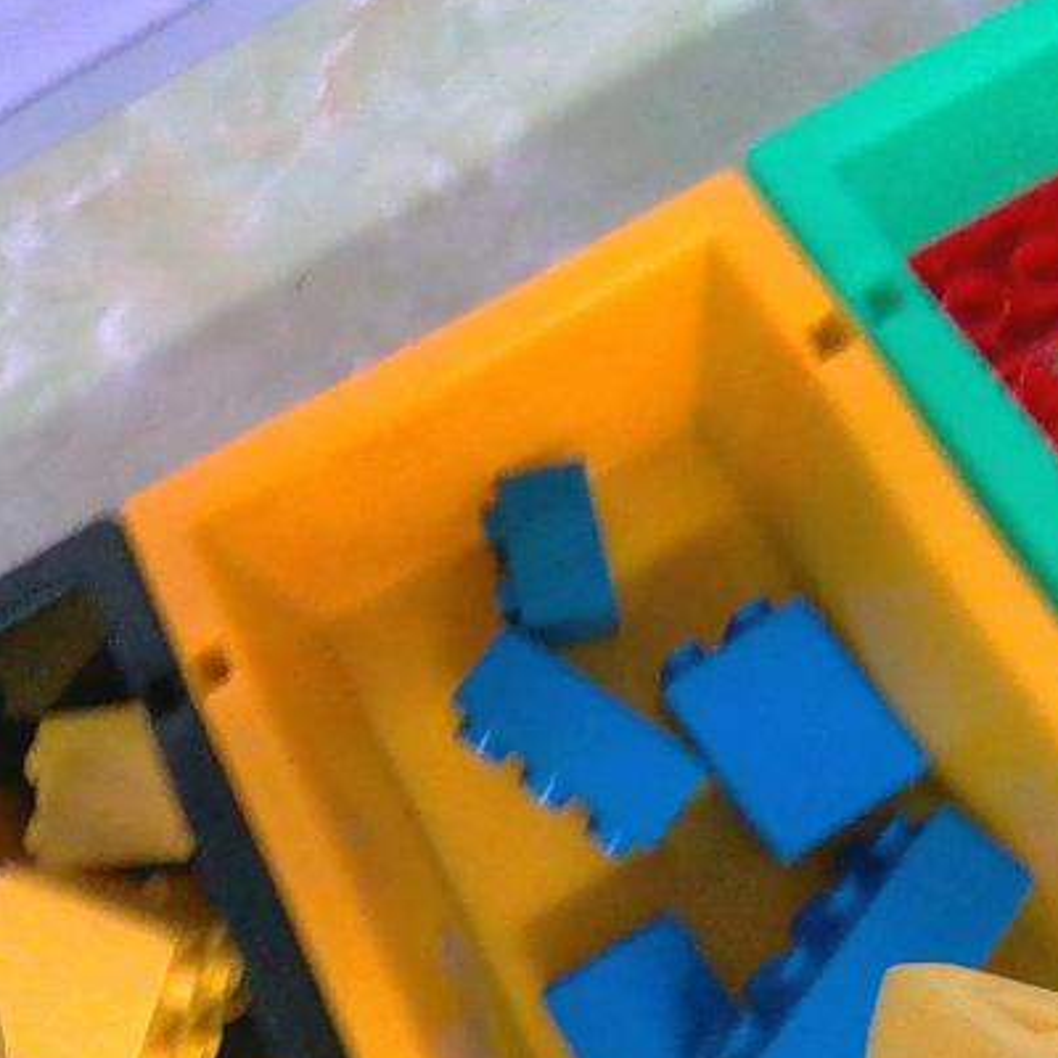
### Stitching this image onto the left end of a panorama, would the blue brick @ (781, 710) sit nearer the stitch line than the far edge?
yes

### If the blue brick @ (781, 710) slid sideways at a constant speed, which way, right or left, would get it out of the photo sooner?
right

